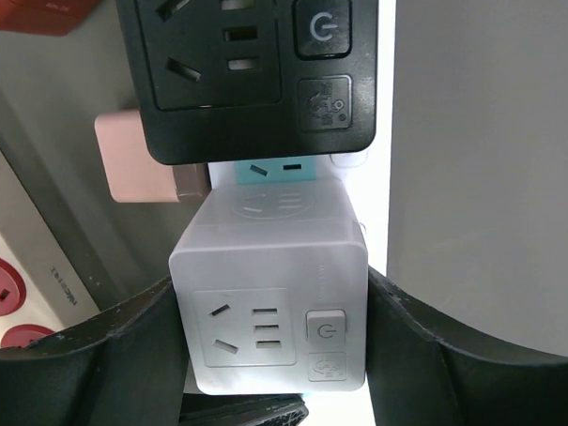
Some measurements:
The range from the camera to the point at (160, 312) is 9.9 cm.
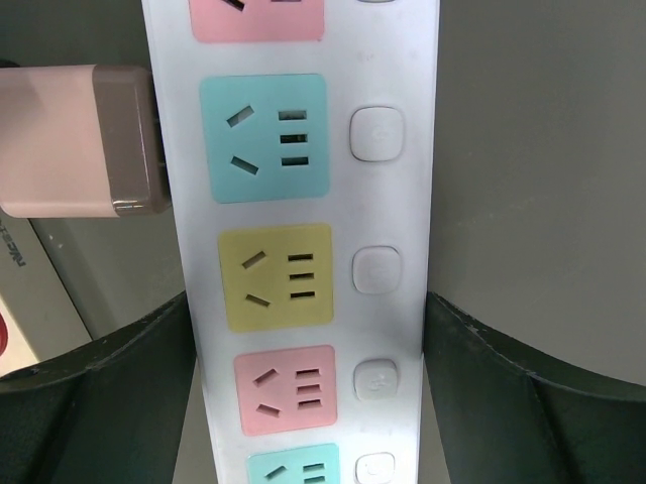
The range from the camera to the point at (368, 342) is 13.3 cm.
